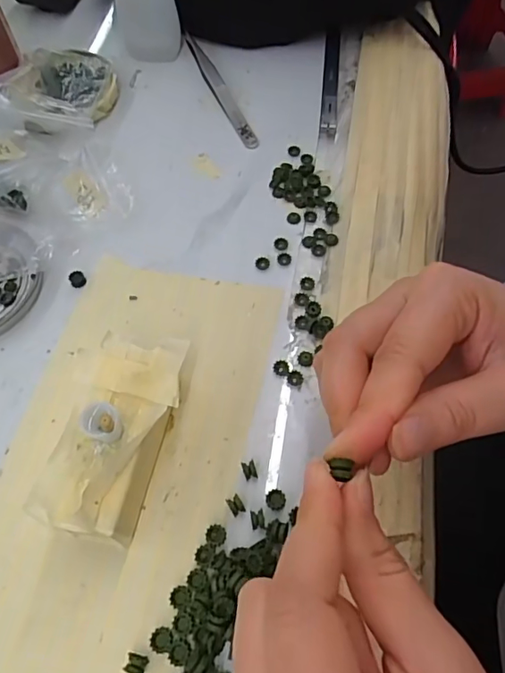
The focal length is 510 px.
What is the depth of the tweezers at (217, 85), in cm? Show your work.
Opposite edges: (186, 35), (255, 149)
True size parallel to the image plane: about 9.6 cm
Size in pixels = sqrt((255 - 186)^2 + (149 - 35)^2) = 133 px
Depth = focal length * true size / size in pixels = 510 * 9.6 / 133 = 36.8 cm
